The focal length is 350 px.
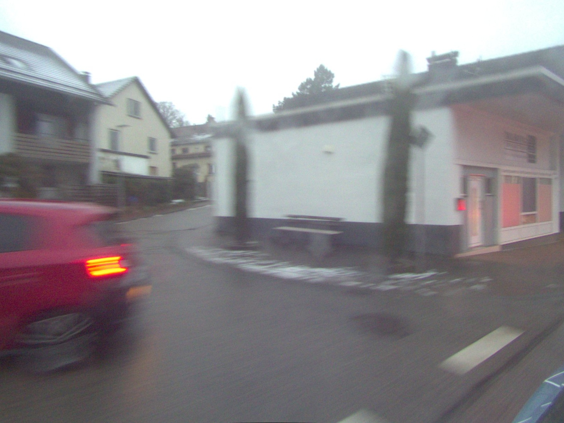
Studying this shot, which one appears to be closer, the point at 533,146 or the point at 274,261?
the point at 274,261

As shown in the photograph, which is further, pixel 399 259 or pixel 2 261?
pixel 399 259

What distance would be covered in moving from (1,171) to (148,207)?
9.40 metres

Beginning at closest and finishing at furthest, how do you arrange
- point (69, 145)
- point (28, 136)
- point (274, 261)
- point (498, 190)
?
point (274, 261) < point (498, 190) < point (28, 136) < point (69, 145)

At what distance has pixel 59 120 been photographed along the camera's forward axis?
65.2ft

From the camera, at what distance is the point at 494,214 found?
36.5 ft

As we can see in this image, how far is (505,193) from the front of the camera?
11251 mm

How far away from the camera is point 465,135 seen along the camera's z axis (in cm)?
1010

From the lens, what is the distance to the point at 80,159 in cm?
1896

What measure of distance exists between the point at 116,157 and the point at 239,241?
18795mm

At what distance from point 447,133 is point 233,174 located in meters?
5.83

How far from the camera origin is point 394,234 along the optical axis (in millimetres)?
7544

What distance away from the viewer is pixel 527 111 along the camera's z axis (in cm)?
1099

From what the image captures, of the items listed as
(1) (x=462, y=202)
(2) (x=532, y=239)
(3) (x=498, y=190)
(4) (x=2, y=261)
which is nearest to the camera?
(4) (x=2, y=261)

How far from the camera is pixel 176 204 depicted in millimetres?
25619

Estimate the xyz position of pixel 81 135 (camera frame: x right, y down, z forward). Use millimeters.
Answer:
(-12153, -4443, 20933)

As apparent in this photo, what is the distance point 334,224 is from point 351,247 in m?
0.84

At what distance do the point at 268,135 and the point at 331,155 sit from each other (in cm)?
247

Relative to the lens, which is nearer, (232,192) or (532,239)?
(232,192)

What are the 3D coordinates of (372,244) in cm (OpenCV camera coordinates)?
(265, 93, 1039)

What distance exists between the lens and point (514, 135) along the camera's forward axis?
12.2 metres

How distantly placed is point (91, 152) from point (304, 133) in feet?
46.3

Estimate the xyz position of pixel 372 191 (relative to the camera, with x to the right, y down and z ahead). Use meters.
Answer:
(2.68, -0.58, 10.39)
